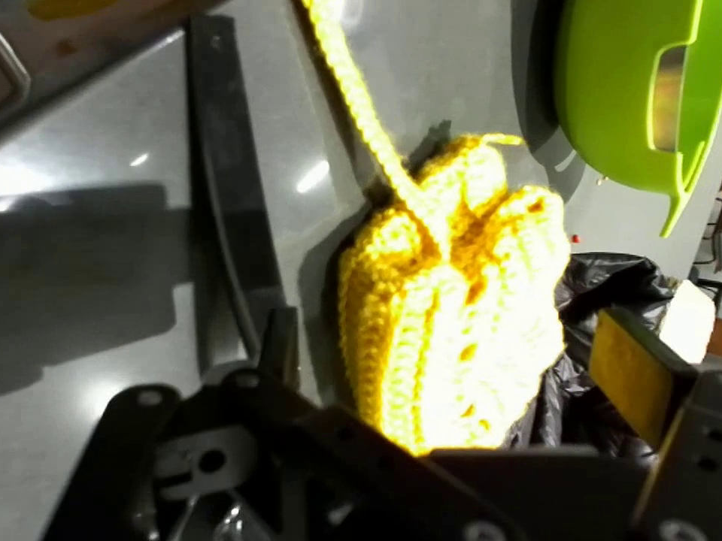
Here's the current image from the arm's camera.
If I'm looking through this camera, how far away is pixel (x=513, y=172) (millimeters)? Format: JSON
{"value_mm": 361}
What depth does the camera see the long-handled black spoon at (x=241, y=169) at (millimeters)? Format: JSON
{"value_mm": 180}
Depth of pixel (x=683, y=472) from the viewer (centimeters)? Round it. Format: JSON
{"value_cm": 8}
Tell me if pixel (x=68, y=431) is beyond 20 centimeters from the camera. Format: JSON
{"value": false}
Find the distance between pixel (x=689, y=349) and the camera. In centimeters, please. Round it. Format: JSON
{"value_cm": 91}
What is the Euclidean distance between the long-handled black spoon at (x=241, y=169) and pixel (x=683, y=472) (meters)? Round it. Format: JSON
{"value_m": 0.14}
